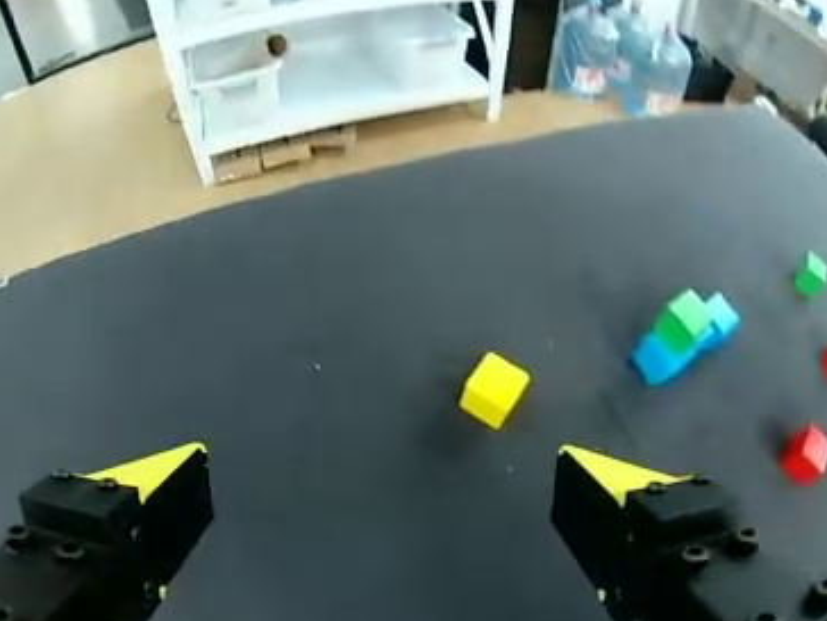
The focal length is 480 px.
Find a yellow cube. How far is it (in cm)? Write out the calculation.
Pixel: (498, 383)
Opposite edges: (476, 418), (509, 363)
Apparent size = √((509 - 476)² + (418 - 363)²) = 64 px
Physical size ≈ 4.1 cm
Depth = focal length · physical size / apparent size = 480 · 4.1 / 64 = 30.7 cm
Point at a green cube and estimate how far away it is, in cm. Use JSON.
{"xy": [685, 319], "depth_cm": 27.4}
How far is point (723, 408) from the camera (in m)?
0.29
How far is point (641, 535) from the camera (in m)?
0.07
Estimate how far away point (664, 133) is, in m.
0.52
